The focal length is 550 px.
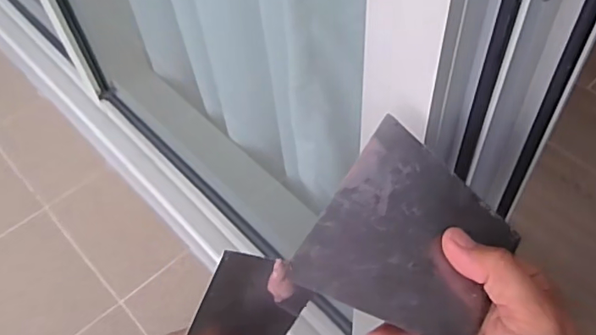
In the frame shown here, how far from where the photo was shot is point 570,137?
1.23 metres

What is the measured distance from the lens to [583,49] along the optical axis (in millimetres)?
296

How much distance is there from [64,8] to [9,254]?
507mm

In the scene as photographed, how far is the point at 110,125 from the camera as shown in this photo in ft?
3.55

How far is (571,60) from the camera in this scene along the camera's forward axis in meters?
0.30

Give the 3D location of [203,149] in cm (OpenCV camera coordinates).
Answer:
(-17.9, -3.4, 105.5)

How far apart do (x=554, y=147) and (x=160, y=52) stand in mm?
852

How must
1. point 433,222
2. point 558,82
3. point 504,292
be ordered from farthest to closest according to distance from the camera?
1. point 558,82
2. point 433,222
3. point 504,292

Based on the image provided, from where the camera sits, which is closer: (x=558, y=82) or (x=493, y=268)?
(x=493, y=268)

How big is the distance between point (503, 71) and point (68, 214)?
104.4cm

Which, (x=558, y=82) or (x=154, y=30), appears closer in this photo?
(x=558, y=82)

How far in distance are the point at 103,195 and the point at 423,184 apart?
101.5 centimetres

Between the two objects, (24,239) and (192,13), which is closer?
(192,13)

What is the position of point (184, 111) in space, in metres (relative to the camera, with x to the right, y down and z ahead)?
(-0.220, -0.109, 1.083)

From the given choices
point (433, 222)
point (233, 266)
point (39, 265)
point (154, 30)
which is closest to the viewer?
point (233, 266)

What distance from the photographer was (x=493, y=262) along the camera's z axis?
10.24 inches

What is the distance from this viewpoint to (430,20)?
0.27 meters

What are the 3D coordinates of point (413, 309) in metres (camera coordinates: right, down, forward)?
(0.057, 0.070, 0.266)

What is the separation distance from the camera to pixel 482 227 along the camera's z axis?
0.945 ft

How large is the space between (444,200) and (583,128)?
1.10 metres

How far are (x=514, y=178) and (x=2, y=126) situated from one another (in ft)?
4.03

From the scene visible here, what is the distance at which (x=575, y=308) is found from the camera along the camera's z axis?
962 mm

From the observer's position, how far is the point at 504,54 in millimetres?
287
